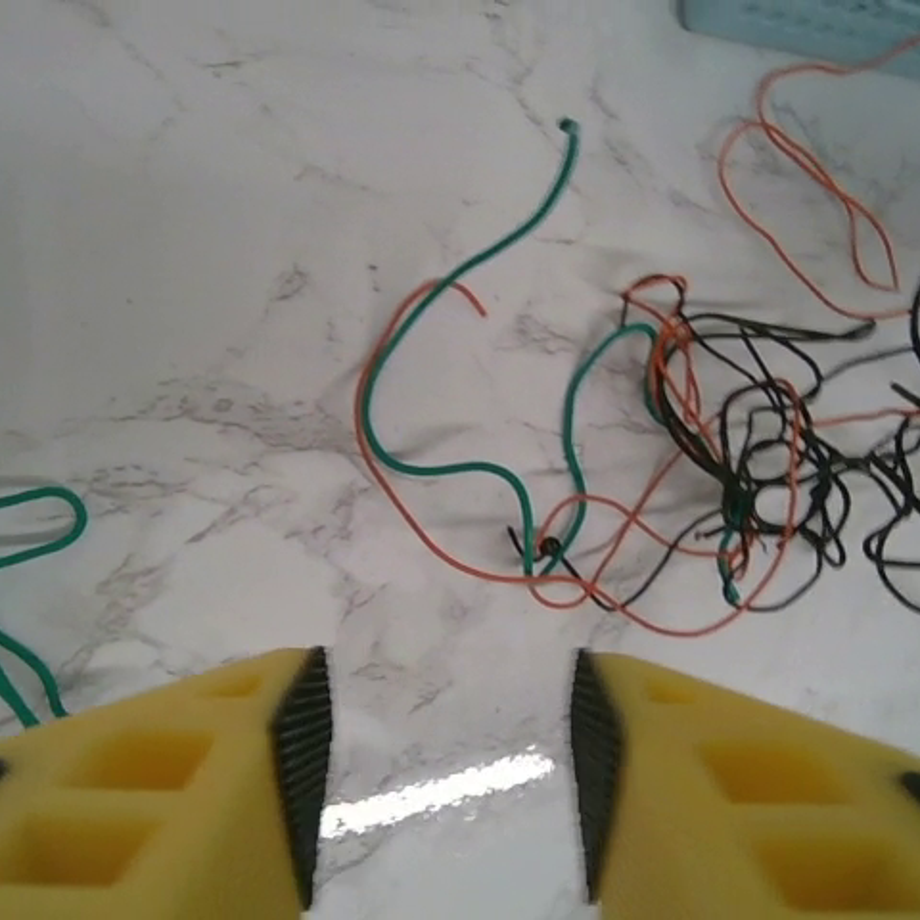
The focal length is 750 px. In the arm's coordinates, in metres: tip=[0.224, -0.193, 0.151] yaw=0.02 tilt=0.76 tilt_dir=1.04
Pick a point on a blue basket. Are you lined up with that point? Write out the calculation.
Blue basket: at (828, 29)
Going straight down, the gripper lands at: (244, 607)
Error right in the image ≈ 0.230 m
Error up in the image ≈ 0.242 m
Image right, in the arm's axes = (cos(yaw), sin(yaw)) = (cos(0.02), sin(0.02)) = (1.000, 0.020)
Image up, in the arm's axes = (-sin(yaw), cos(yaw)) = (-0.020, 1.000)
Move = error right × image right + error up × image up = 0.230 × (1.000, 0.020) + 0.242 × (-0.020, 1.000) = (0.225, 0.247) m
New position = tip + move = (0.224, -0.193) + (0.225, 0.247) = (0.449, 0.054) m
Distance to move = √(0.225² + 0.247²) = 0.334 m
Lined up (within 0.02 m)? 0.334 ≥ 0.02, so no
